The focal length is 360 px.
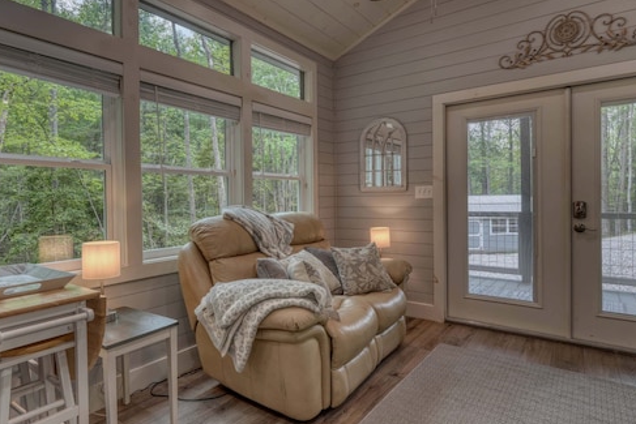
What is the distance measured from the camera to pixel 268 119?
3.40 metres

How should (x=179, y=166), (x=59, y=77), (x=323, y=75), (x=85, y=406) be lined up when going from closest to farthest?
(x=85, y=406)
(x=59, y=77)
(x=179, y=166)
(x=323, y=75)

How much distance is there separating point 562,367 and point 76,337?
3.05m

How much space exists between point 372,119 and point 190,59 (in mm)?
2014

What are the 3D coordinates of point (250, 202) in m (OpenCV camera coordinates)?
(-0.60, -0.08, 3.14)

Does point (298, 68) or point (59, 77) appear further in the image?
point (298, 68)

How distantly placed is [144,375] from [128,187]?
1.22m

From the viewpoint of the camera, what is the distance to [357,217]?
412 cm

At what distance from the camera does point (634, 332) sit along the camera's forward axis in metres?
2.92

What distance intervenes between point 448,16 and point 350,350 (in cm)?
318

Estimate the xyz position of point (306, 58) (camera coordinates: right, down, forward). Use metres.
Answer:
(-0.14, -1.64, 3.83)

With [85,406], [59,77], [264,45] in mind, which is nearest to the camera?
[85,406]

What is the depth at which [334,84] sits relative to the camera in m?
4.27

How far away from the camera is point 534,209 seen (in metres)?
3.24

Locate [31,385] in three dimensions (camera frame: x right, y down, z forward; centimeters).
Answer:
(-124, 75, 152)

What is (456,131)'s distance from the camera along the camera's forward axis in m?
3.54

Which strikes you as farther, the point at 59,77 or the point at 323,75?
the point at 323,75

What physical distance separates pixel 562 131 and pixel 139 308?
3.53m

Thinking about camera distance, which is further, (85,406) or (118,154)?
(118,154)

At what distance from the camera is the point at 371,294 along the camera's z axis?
2760mm

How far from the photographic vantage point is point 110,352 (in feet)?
5.40

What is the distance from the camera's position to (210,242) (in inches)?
93.2

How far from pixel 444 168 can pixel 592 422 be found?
220cm
